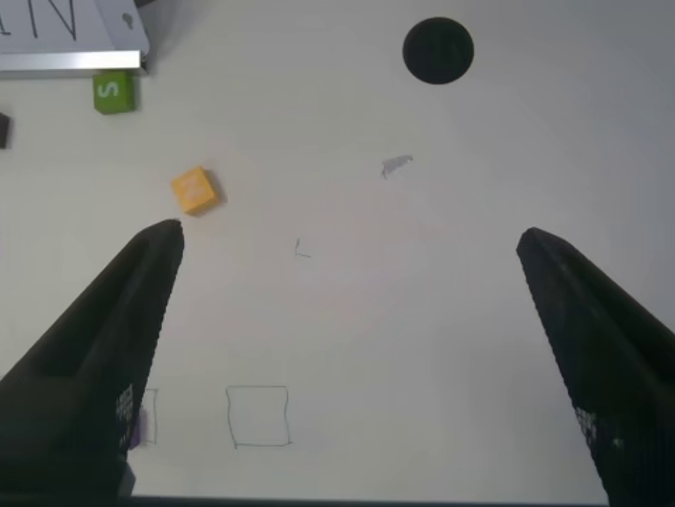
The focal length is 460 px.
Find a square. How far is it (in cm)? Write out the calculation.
Pixel: (256, 402)
Edge pixels: (258, 387), (260, 446)
Size in the image = √((260 − 258)² + (446 − 387)²) = 59 px
Physical size ≈ 4.7 cm
Distance = focal length × physical size / size in the image = 460 × 4.7 / 59 = 36.6 cm
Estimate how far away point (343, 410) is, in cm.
36.5
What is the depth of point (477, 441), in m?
0.356
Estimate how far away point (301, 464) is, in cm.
36.4
